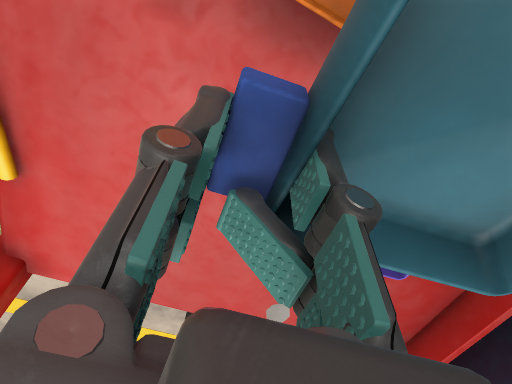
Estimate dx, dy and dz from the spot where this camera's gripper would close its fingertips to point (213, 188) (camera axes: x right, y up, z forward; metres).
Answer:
(-0.014, -0.003, 0.007)

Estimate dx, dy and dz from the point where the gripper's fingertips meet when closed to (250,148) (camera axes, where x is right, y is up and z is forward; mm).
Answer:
(1, 12, -4)

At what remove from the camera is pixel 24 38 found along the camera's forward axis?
0.279 meters

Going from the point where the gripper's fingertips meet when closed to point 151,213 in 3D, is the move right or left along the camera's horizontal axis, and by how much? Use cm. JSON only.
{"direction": "left", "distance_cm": 1.7}

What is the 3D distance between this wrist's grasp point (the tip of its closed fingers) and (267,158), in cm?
1.2

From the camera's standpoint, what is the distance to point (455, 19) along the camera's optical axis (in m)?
0.109

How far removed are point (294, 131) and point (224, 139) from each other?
0.026m

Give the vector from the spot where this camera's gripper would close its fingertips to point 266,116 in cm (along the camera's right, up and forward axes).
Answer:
(0.7, 2.3, -1.2)

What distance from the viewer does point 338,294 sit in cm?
8.4

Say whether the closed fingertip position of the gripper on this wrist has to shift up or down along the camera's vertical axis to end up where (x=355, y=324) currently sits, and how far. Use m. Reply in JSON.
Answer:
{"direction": "down", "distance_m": 0.032}

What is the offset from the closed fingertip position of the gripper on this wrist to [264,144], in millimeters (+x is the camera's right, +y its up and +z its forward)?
(7, 13, -5)

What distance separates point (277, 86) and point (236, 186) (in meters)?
0.043

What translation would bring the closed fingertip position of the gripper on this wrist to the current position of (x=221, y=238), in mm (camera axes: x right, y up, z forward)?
(-36, -58, 262)

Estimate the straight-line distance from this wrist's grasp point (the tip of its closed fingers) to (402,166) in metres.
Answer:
0.072

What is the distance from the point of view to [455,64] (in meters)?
0.119

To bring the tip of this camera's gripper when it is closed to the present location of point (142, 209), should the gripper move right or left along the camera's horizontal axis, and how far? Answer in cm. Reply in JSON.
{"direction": "left", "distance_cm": 1.9}

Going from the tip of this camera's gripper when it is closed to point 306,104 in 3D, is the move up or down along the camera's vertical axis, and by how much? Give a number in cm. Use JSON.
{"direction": "up", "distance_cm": 2.6}

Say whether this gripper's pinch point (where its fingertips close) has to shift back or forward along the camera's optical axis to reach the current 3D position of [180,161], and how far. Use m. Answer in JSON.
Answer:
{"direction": "back", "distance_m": 0.049}

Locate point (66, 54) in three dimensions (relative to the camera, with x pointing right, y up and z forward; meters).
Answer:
(-0.155, 0.113, 0.285)

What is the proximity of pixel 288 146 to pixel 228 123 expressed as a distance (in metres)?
0.024
